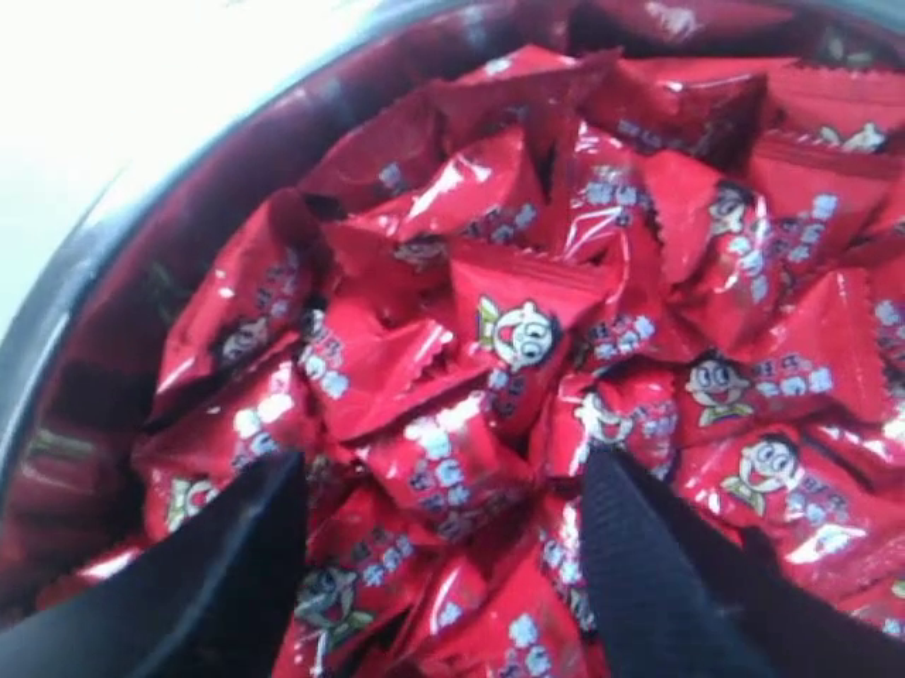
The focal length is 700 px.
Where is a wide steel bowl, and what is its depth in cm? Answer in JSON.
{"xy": [79, 352], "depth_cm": 11.5}
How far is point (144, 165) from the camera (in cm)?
11.4
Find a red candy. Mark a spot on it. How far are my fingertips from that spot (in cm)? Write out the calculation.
Where the fingertips would meet: pixel (447, 495), depth ≈ 12.0 cm
Red candy: pixel (837, 537), depth ≈ 13.1 cm
Ahead = object depth - fingertip depth = 13.1 - 12.0 = 1.1 cm
Right of the fingertips ≈ 7.3 cm
Down from the fingertips ≈ 1.0 cm
Straight-line distance = sqrt(ahead^2 + right^2 + down^2) = sqrt(1.1^2 + 7.3^2 + 1.0^2) = 7.4 cm
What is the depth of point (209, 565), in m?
0.079
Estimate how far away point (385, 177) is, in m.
0.123
